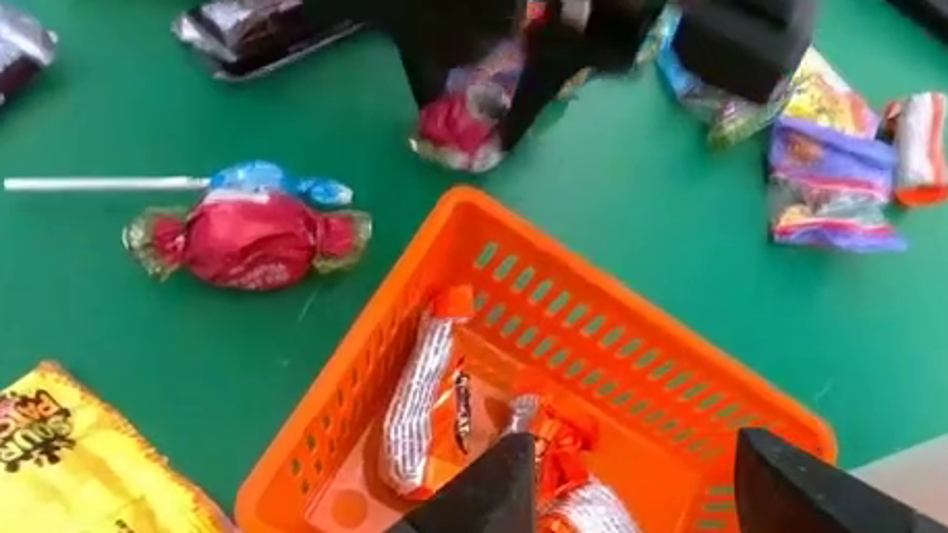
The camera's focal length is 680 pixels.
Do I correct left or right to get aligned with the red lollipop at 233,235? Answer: left
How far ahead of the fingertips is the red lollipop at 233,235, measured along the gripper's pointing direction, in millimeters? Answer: 102 millimeters
